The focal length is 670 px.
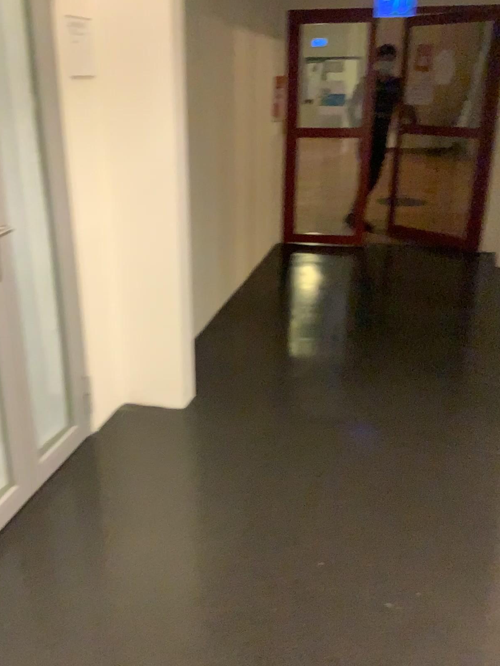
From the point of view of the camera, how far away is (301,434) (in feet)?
9.75

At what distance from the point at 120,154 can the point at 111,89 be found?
0.26 meters

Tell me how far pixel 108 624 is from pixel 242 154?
3365 mm

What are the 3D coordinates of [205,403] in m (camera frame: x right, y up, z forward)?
(-0.22, -0.35, 3.25)

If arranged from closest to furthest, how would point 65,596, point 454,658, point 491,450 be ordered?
point 454,658, point 65,596, point 491,450

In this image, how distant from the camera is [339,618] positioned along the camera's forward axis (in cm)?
197

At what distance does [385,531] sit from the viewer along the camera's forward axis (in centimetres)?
235

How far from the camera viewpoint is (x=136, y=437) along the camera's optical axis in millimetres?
2936

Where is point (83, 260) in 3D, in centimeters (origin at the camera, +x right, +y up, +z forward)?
(-69, 30, 276)

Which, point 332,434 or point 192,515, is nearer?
point 192,515

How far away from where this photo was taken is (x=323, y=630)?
1921 mm

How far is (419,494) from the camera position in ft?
8.37

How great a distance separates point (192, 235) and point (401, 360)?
4.92 feet

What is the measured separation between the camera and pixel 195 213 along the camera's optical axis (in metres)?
3.11

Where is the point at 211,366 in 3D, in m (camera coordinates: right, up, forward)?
(-0.21, -0.18, 3.66)

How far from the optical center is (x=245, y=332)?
4180 mm

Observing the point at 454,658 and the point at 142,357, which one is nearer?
the point at 454,658

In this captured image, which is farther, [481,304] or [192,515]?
[481,304]

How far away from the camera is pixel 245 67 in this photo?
4445 mm

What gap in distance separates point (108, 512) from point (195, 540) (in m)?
0.37

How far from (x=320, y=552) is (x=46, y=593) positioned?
889mm

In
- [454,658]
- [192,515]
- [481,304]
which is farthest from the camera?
[481,304]

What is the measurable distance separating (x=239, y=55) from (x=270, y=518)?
10.3 feet
